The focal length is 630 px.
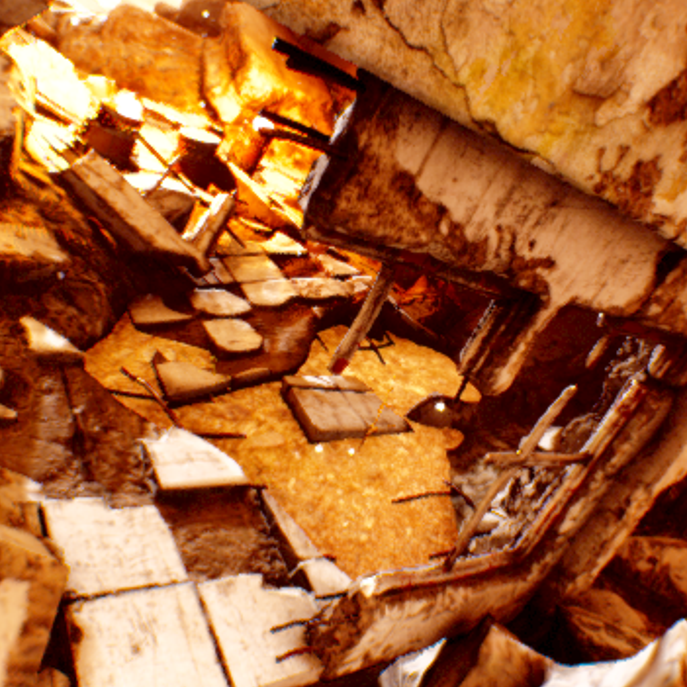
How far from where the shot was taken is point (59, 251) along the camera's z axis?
5.25 meters

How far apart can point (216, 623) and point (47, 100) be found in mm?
7946

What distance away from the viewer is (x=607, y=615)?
152 inches

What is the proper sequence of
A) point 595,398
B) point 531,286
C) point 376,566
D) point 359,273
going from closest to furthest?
point 531,286, point 376,566, point 595,398, point 359,273

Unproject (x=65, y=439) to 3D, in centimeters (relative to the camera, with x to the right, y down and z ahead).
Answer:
(-145, 49, 351)

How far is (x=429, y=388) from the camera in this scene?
6359 mm

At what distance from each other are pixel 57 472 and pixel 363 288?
412 cm

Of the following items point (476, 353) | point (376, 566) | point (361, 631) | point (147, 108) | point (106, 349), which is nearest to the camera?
point (476, 353)

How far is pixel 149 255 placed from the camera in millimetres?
5794

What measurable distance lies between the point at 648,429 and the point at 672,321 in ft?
2.65

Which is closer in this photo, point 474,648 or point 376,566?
point 474,648

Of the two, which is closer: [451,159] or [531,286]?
[451,159]

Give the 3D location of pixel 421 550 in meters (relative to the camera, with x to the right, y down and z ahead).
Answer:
(0.59, 1.49, 4.65)

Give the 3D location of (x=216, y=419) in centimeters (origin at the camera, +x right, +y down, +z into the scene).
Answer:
(-96, 57, 503)

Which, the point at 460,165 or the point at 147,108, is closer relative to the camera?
the point at 460,165

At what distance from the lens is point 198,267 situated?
240 inches

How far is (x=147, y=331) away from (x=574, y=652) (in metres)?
4.16

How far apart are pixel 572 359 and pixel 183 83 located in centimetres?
1023

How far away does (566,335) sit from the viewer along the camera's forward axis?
736 centimetres

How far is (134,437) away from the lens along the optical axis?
3742 mm

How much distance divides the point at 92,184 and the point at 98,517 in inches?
130

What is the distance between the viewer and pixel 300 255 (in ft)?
24.4

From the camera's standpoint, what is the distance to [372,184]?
4.83 ft
